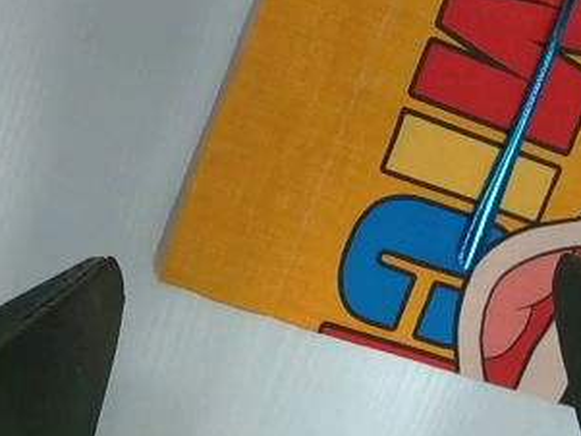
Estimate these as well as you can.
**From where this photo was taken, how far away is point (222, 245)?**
30.2 centimeters.

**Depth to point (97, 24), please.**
27.4 centimeters.

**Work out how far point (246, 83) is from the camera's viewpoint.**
28.4 centimeters.

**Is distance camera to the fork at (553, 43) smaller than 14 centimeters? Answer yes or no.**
No.

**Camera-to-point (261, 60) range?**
28.2 centimeters.

